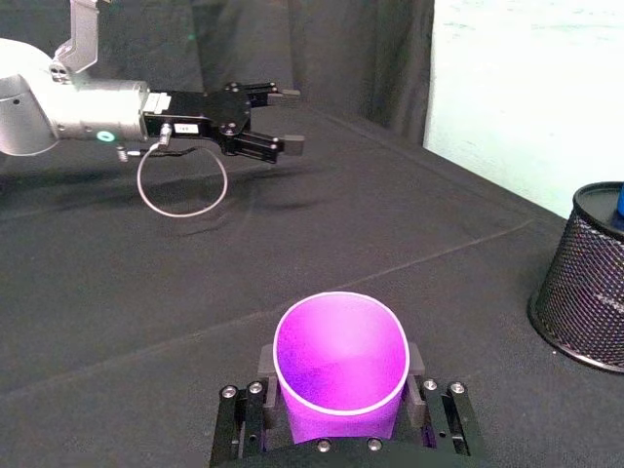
Compute the depth of the point at (256, 431) in camera coordinates. Somewhere near 12.6 cm.
Compute the depth of the point at (598, 294) in camera coordinates. Somewhere near 23.2 cm.
Compute the depth of the point at (581, 393) in camera coordinates. Somewhere near 23.6 cm.
Compute the depth of the point at (225, 343) in camera coordinates. Somewhere near 27.3 cm.
Compute the depth of the point at (261, 50) in camera coordinates. Somewhere near 77.0 cm.
Compute the depth of the point at (500, 26) in camera coordinates. Somewhere near 73.9 cm.
distance from the point at (261, 50) to the point at (581, 393)? Approximately 76.1 cm.
Please tell me the depth of the point at (475, 447) as seen from the camera. Depth: 12.0 cm.
